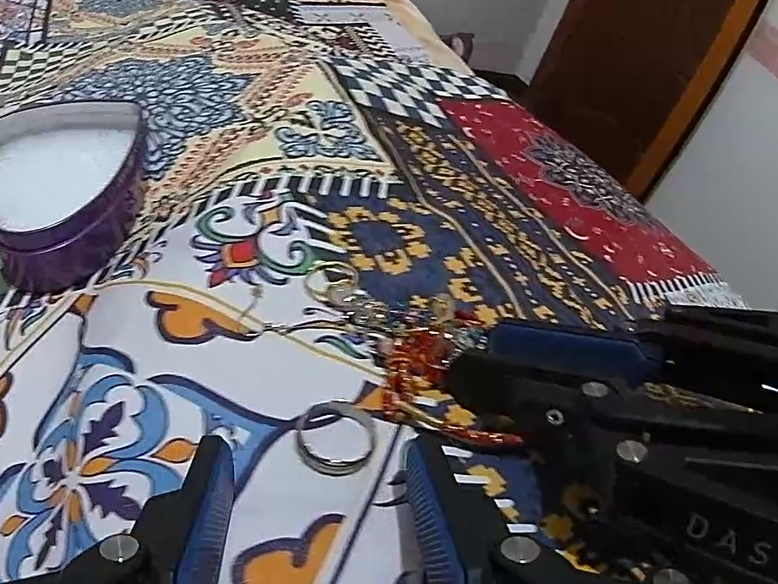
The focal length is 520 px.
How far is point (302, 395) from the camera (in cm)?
14.7
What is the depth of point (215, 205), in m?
0.199
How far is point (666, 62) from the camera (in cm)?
132.8
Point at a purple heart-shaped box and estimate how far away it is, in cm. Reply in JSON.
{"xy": [50, 177], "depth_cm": 20.2}
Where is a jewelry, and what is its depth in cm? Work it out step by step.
Pixel: (336, 467)
Endpoints: (295, 438), (376, 438)
Size in the image = 376 − 295 = 81 px
Real size ≈ 2.2 cm
Depth = focal length × real size ÷ size in the image = 520 × 2.2 ÷ 81 = 14.1 cm
